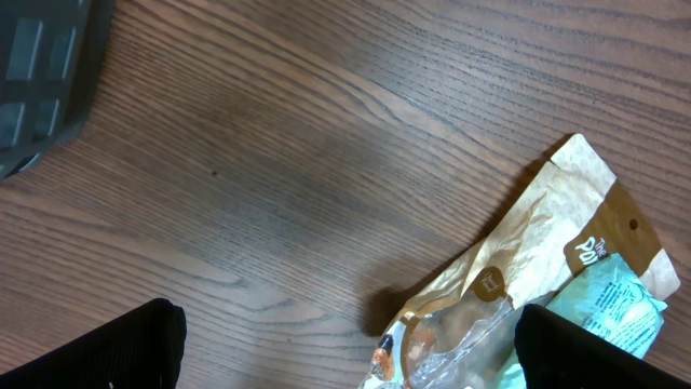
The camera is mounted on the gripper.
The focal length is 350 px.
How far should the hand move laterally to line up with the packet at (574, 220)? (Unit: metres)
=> Probably 0.146 metres to the right.
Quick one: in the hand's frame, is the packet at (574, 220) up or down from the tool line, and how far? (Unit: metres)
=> Move the gripper 0.040 metres down.
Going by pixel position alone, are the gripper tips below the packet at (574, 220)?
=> Yes.
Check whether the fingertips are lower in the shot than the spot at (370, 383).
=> No.
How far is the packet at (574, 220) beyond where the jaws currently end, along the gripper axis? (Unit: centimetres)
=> Approx. 12.1 centimetres.
